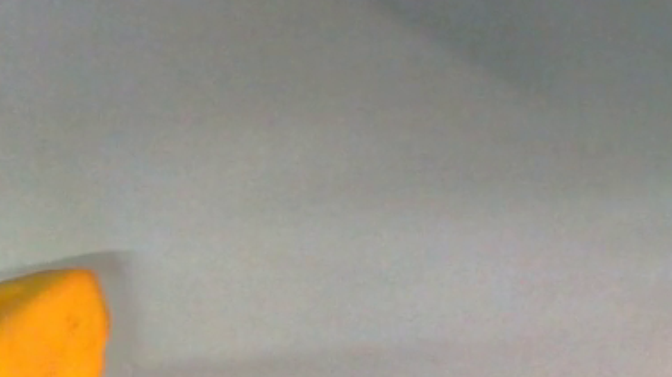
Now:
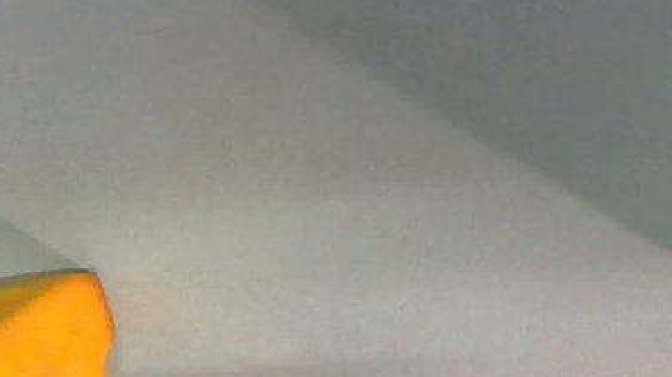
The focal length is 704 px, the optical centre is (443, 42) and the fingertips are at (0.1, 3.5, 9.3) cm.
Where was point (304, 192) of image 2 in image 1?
[308, 177]
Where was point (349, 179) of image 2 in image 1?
[351, 162]
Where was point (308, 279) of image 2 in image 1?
[308, 265]
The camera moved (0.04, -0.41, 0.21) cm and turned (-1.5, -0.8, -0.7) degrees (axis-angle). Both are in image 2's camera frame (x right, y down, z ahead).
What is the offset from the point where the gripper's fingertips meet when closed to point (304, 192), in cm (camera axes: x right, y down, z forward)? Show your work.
Same point in image 1: (308, 177)
Lens distortion: small
Without the rotation = (308, 177) rotated by (1.5, 0.8, 0.7) degrees = (317, 156)
Parallax in y = 156 - 192 = -36 px
Pixels from centre = 156 - 42 = 114 px
Depth = (focal length × move down - pixels from centre × move ahead) / parallax = (704 × (-0.41) - 114 × 0.21) / (-36) = (-288.64 - 23.94) / (-36) = -312.58 / (-36) = 8.7 cm
Right of the camera = (x - centre x) × depth / focal length = (304 - 443) × 8.7 / 704 = -1.7 cm
Down from the camera = (y - centre y) × depth / focal length = (192 - 42) × 8.7 / 704 = 1.9 cm
Offset = (right, down, depth) - fingertips = (-1.7, 1.9, 8.7) - (0.1, 3.5, 9.3) = (-1.8, -1.6, -0.6) cm
Between the fingers? maybe
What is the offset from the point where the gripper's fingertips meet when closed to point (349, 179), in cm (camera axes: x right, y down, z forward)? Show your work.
Same point in image 1: (351, 162)
Lens distortion: small
Without the rotation = (351, 162) rotated by (1.5, 0.8, 0.7) degrees = (360, 142)
Parallax in y = 142 - 179 = -37 px
Pixels from centre = 142 - 42 = 100 px
Depth = (focal length × move down - pixels from centre × move ahead) / parallax = (704 × (-0.41) - 100 × 0.21) / (-37) = (-288.64 - 21) / (-37) = -309.64 / (-37) = 8.4 cm
Right of the camera = (x - centre x) × depth / focal length = (349 - 443) × 8.4 / 704 = -1.1 cm
Down from the camera = (y - centre y) × depth / focal length = (179 - 42) × 8.4 / 704 = 1.6 cm
Offset = (right, down, depth) - fingertips = (-1.1, 1.6, 8.4) - (0.1, 3.5, 9.3) = (-1.2, -1.9, -0.9) cm
Between the fingers? no
